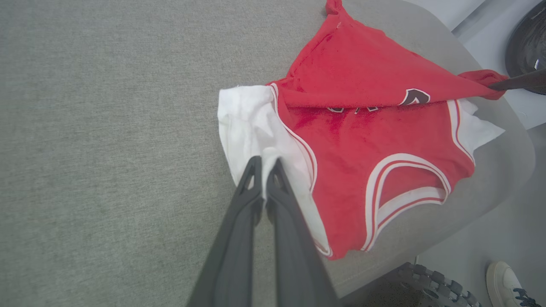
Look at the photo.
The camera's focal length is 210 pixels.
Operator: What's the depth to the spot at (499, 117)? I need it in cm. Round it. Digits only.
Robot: 39
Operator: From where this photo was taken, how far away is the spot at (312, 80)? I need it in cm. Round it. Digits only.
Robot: 25
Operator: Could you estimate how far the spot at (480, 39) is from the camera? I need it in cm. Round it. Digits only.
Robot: 86
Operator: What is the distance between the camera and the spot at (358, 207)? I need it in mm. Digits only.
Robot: 206
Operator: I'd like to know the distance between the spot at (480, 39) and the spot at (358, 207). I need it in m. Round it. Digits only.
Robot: 1.18
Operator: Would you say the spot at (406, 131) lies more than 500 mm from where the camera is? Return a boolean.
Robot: false
